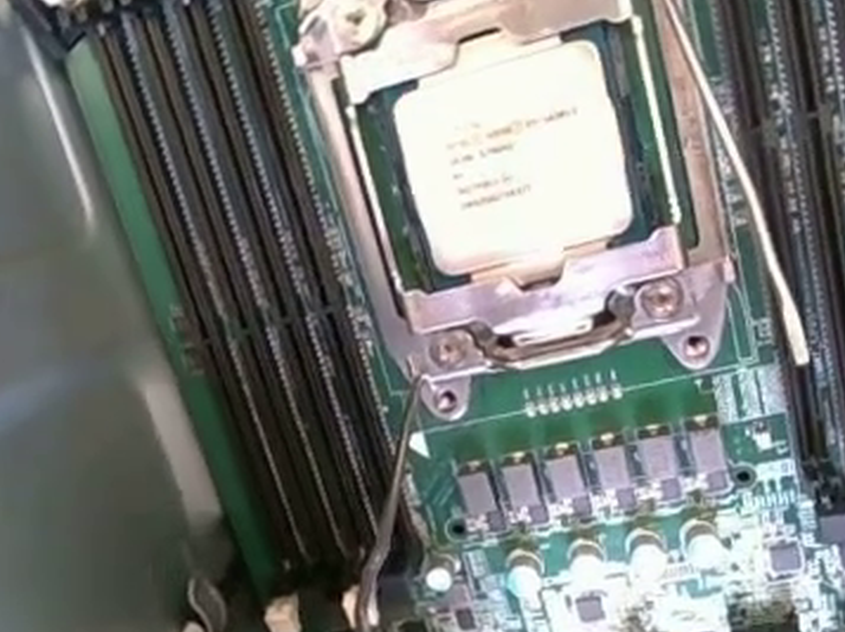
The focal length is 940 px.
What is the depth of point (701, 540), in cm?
20.5
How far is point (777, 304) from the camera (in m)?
0.191
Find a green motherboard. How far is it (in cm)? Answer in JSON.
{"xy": [694, 543], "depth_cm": 20.6}
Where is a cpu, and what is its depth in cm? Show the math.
Location: (512, 157)
Opposite edges: (408, 183), (619, 130)
Span in the image = √((619 - 408)² + (183 - 130)²) = 218 px
True span ≈ 4.3 cm
Depth = focal length × true span / span in the image = 940 × 4.3 / 218 = 18.5 cm
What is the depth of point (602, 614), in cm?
22.4
